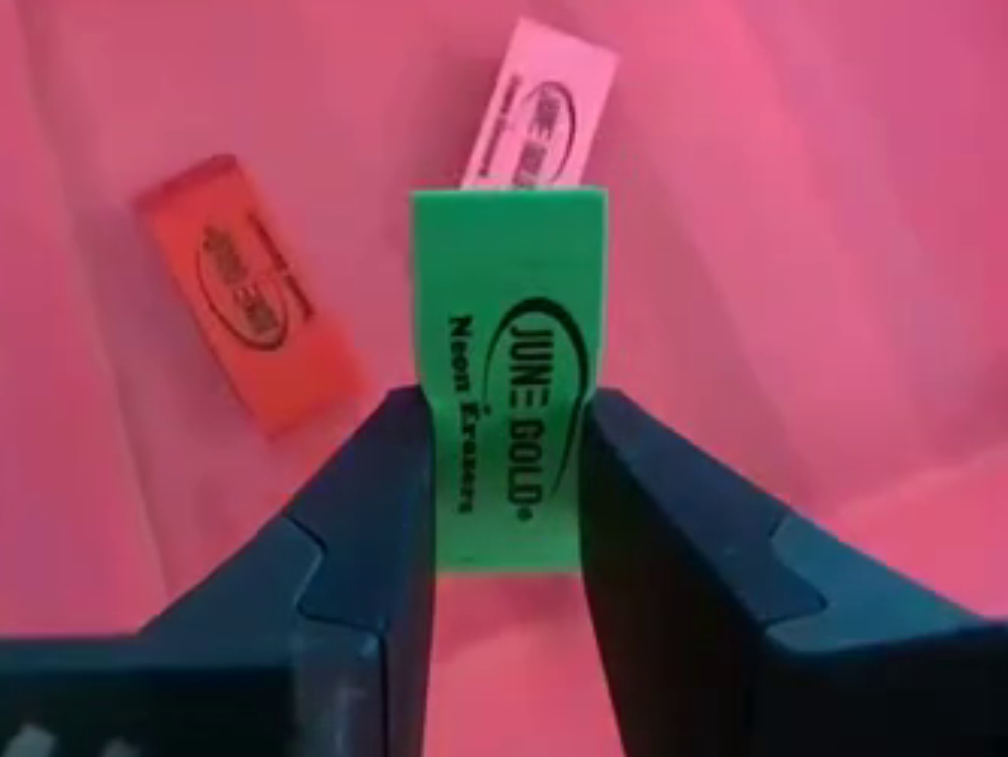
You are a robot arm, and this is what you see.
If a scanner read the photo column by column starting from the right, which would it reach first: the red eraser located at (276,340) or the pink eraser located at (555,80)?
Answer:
the pink eraser
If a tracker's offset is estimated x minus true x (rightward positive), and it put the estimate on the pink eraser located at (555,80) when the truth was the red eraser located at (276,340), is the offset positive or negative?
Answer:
positive
